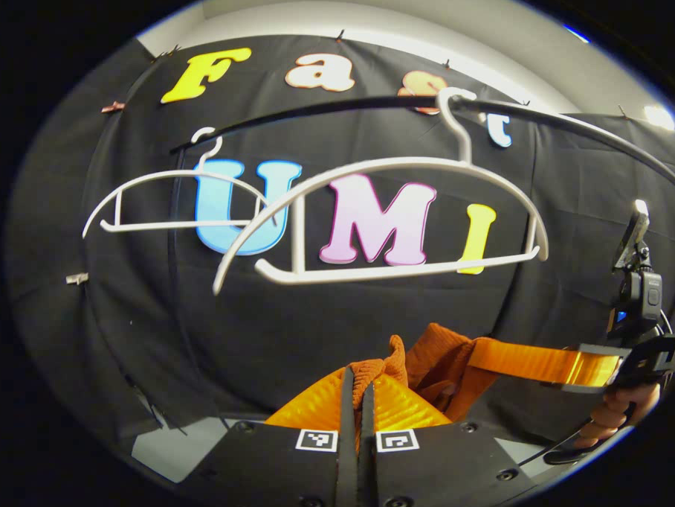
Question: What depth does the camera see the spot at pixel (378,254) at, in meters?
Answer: Approximately 0.716 m.

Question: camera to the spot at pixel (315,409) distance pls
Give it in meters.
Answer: I'd say 0.085 m.

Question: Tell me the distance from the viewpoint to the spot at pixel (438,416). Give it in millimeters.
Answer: Depth: 72 mm.

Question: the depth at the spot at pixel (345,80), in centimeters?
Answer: Close to 60.4 cm.

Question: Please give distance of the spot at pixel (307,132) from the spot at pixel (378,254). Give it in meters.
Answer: Looks like 0.483 m.

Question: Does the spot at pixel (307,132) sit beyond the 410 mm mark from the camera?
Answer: Yep

